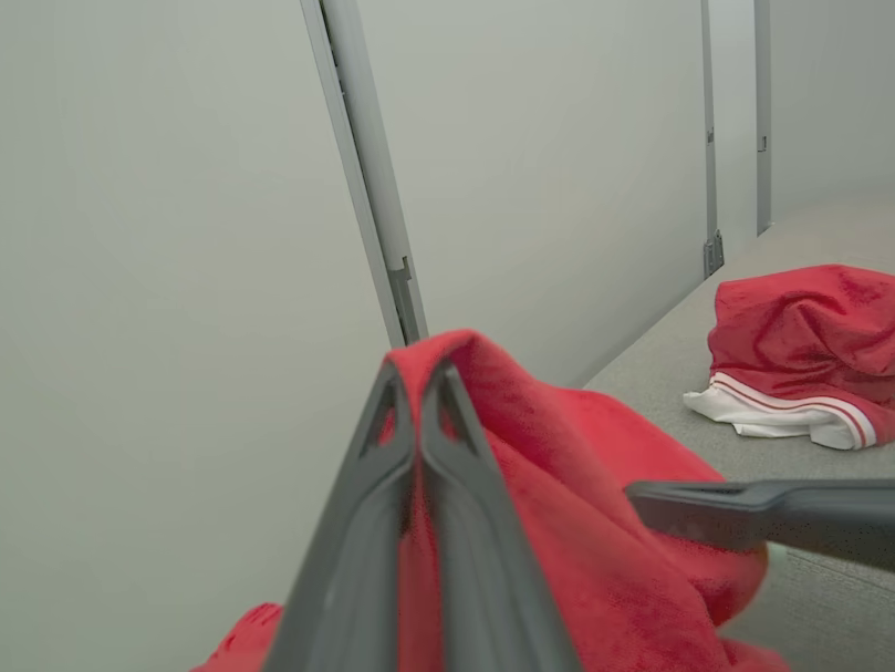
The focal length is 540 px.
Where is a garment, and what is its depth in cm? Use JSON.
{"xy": [831, 334], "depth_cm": 43.2}
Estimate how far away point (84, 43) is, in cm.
46.0
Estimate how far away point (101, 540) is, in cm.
52.1
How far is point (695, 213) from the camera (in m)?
1.420
